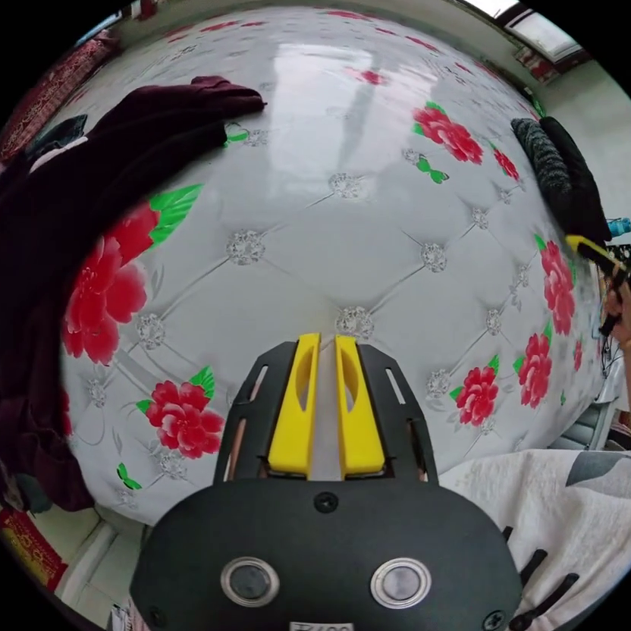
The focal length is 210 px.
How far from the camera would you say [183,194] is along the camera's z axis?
160 millimetres

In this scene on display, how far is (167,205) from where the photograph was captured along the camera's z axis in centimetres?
15.7

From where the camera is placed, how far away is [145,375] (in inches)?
5.58

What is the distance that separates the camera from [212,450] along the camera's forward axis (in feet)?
0.479

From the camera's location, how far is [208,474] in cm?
14.3

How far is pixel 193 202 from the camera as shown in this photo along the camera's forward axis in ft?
0.525

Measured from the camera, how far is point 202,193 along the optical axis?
0.161 m

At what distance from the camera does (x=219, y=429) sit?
149mm
